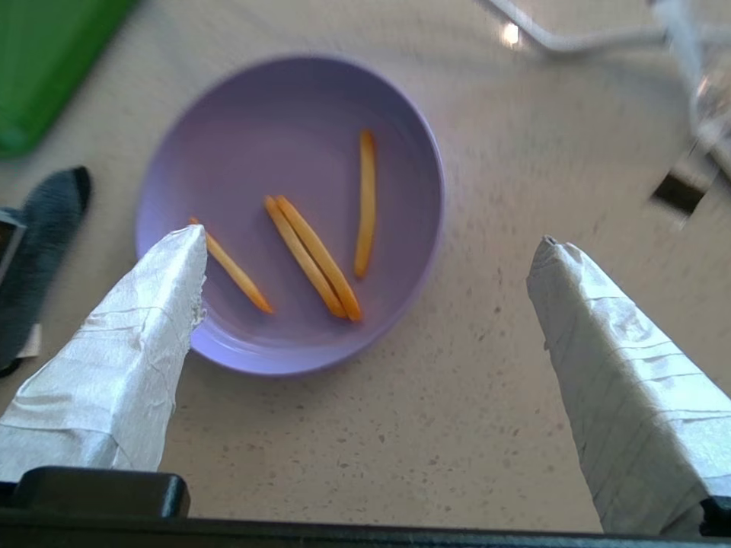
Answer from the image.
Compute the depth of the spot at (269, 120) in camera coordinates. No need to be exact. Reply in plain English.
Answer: Seen from the camera, the spot at (269, 120) lies at a depth of 33 centimetres.
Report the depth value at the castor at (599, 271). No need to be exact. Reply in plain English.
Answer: I can't tell, because I don't see any castor.
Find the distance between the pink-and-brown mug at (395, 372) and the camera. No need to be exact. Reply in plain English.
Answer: I can't spot any pink-and-brown mug.
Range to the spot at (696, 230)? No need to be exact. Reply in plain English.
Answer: The camera sees the spot at (696, 230) at a depth of 29 centimetres.
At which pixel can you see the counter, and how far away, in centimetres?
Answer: (427, 426), 29 centimetres
